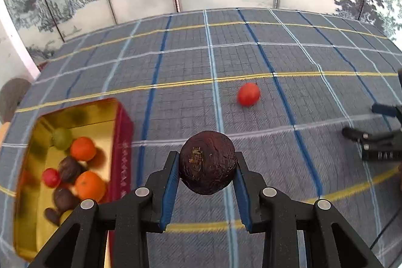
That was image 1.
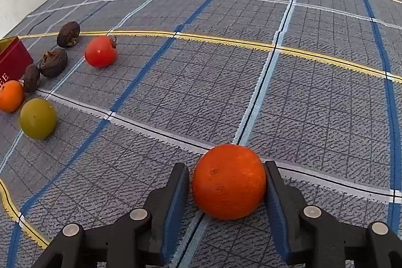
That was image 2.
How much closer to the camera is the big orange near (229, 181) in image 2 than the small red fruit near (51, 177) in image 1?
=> 0.086 metres
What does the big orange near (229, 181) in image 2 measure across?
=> 0.033 metres
